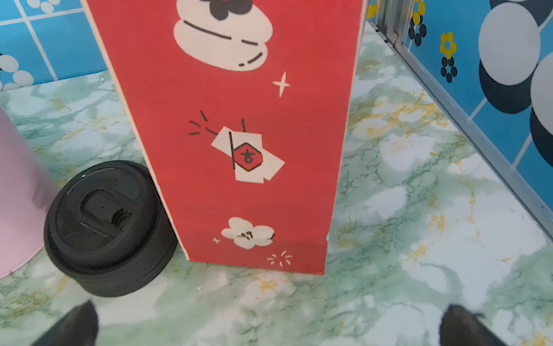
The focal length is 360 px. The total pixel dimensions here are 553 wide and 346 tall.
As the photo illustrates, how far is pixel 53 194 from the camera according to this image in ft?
1.03

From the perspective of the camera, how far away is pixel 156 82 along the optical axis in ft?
0.53

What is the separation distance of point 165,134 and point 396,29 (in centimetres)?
46.5

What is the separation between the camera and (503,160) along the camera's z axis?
0.41 metres

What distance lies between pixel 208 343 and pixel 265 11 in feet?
0.69

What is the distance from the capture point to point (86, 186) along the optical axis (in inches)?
10.82

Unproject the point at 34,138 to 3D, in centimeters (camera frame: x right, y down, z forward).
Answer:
(-26.5, -3.6, 37.4)

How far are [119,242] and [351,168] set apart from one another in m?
0.21

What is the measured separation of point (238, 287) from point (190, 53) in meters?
0.18

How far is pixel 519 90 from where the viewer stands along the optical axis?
1.214 ft

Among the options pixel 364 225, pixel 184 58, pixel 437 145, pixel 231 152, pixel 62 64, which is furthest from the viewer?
pixel 62 64

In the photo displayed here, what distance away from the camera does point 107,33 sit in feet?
0.47

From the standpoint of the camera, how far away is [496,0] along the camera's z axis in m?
0.37

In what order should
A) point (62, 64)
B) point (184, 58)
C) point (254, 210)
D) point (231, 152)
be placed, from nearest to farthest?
point (184, 58), point (231, 152), point (254, 210), point (62, 64)

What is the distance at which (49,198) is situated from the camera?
30.6 cm

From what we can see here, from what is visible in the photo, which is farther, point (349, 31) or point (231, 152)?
point (231, 152)

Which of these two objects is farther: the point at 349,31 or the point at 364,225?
the point at 364,225

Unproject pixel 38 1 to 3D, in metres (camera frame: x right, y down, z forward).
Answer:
(-0.307, -0.205, 0.419)

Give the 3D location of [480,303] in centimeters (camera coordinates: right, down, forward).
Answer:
(14.2, 8.3, 27.3)

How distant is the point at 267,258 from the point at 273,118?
5.13 inches

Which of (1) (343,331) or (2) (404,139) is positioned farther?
(2) (404,139)

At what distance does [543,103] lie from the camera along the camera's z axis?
35.0cm

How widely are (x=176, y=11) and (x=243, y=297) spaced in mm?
202
